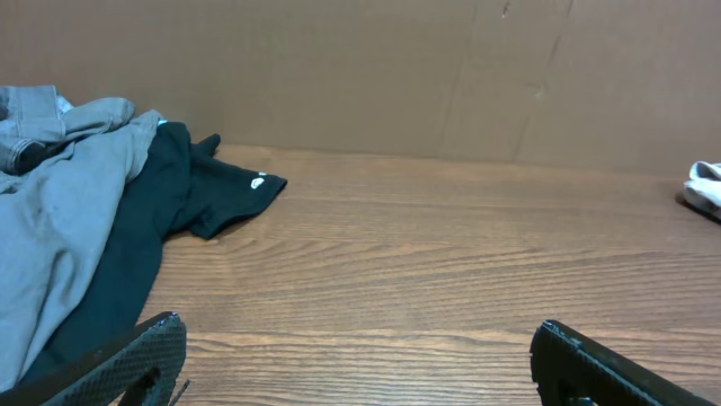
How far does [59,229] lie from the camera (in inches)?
11.98

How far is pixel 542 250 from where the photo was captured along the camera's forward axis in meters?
0.44

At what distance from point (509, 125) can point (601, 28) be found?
0.19 meters

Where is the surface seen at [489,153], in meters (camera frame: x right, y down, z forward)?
(0.228, -0.090, 0.652)

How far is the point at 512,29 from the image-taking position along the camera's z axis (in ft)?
1.76

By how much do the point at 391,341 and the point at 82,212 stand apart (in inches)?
11.55

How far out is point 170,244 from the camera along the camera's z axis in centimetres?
37.1

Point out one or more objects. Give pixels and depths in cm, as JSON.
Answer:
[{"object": "brown cardboard wall", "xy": [372, 68], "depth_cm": 54.8}]

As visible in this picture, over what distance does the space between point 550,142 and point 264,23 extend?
51.4 centimetres

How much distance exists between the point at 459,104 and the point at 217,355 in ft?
1.64

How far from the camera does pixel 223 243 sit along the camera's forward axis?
383mm

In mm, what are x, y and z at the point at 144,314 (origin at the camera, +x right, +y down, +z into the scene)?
(-176, 89, 294)

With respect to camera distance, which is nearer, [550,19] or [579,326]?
[579,326]

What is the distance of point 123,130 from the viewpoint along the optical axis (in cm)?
45.2

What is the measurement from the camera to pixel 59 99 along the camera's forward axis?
51.2 cm

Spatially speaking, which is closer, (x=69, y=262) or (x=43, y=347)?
(x=43, y=347)

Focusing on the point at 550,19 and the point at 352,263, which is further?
the point at 550,19

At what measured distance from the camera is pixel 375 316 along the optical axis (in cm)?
32.2
